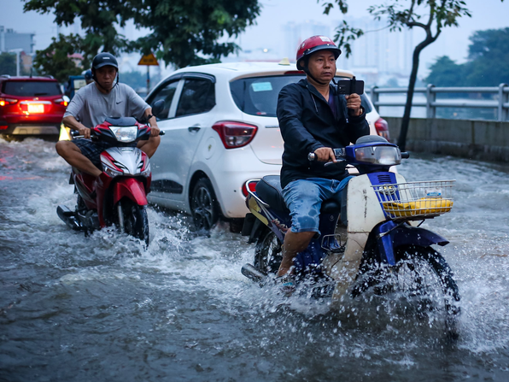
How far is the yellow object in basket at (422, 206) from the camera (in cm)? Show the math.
Endpoints: (384, 210), (452, 204)
True size ≈ 34.2 cm
Apparent size = √((452 - 384)² + (210 - 204)²) = 68 px
Focal length ≈ 680 px
Distance = focal length × true size / apparent size = 680 × 34.2 / 68 = 342.0 cm
